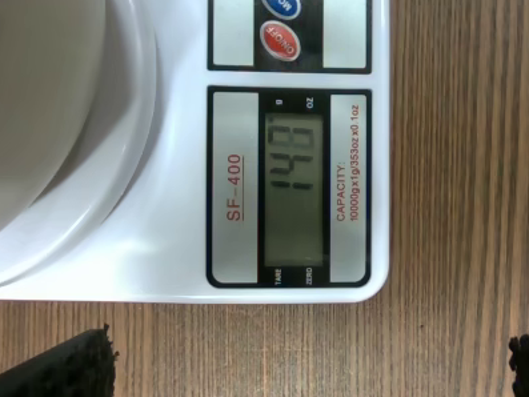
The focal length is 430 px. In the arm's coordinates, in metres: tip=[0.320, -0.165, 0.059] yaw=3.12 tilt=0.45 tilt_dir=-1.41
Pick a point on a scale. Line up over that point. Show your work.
Scale: pixel (212, 203)
Spot straight below the gripper: (336, 300)
Gap right in the picture ≈ -0.042 m
Gap up in the picture ≈ 0.032 m
Picture right, in the arm's axes = (cos(yaw), sin(yaw)) = (cos(3.12), sin(3.12)) = (-1.000, 0.022)
Picture up, in the arm's axes = (-sin(yaw), cos(yaw)) = (-0.022, -1.000)
Move = gap right × picture right + gap up × picture up = -0.042 × (-1.000, 0.022) + 0.032 × (-0.022, -1.000) = (0.041, -0.033) m
New position = tip + move = (0.320, -0.165) + (0.041, -0.033) = (0.361, -0.198) m
Distance to move = √(0.041² + (-0.033)²) = 0.053 m
Lined up before the move (within 0.02 m)? 0.053 ≥ 0.02, so no
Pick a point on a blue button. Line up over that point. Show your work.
Blue button: pixel (280, 0)
Spot straight below the gripper: (336, 300)
Gap right in the picture ≈ -0.020 m
Gap up in the picture ≈ 0.102 m
Picture right, in the arm's axes = (cos(yaw), sin(yaw)) = (cos(3.12), sin(3.12)) = (-1.000, 0.022)
Picture up, in the arm's axes = (-sin(yaw), cos(yaw)) = (-0.022, -1.000)
Move = gap right × picture right + gap up × picture up = -0.020 × (-1.000, 0.022) + 0.102 × (-0.022, -1.000) = (0.018, -0.102) m
New position = tip + move = (0.320, -0.165) + (0.018, -0.102) = (0.338, -0.267) m
Distance to move = √(0.018² + (-0.102)²) = 0.104 m
Lined up before the move (within 0.02 m)? 0.104 ≥ 0.02, so no
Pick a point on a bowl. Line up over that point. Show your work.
Bowl: pixel (8, 116)
Spot straight below the gripper: (336, 300)
Gap right in the picture ≈ -0.054 m
Gap up in the picture ≈ 0.048 m
Picture right, in the arm's axes = (cos(yaw), sin(yaw)) = (cos(3.12), sin(3.12)) = (-1.000, 0.022)
Picture up, in the arm's axes = (-sin(yaw), cos(yaw)) = (-0.022, -1.000)
Move = gap right × picture right + gap up × picture up = -0.054 × (-1.000, 0.022) + 0.048 × (-0.022, -1.000) = (0.053, -0.049) m
New position = tip + move = (0.320, -0.165) + (0.053, -0.049) = (0.373, -0.214) m
Distance to move = √(0.053² + (-0.049)²) = 0.072 m
Lined up before the move (within 0.02 m)? 0.072 ≥ 0.02, so no
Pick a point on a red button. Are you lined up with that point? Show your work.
Red button: pixel (280, 41)
Spot straight below the gripper: (336, 300)
Gap right in the picture ≈ -0.020 m
Gap up in the picture ≈ 0.088 m
Picture right, in the arm's axes = (cos(yaw), sin(yaw)) = (cos(3.12), sin(3.12)) = (-1.000, 0.022)
Picture up, in the arm's axes = (-sin(yaw), cos(yaw)) = (-0.022, -1.000)
Move = gap right × picture right + gap up × picture up = -0.020 × (-1.000, 0.022) + 0.088 × (-0.022, -1.000) = (0.018, -0.088) m
New position = tip + move = (0.320, -0.165) + (0.018, -0.088) = (0.338, -0.253) m
Distance to move = √(0.018² + (-0.088)²) = 0.090 m
Lined up (within 0.02 m)? 0.090 ≥ 0.02, so no
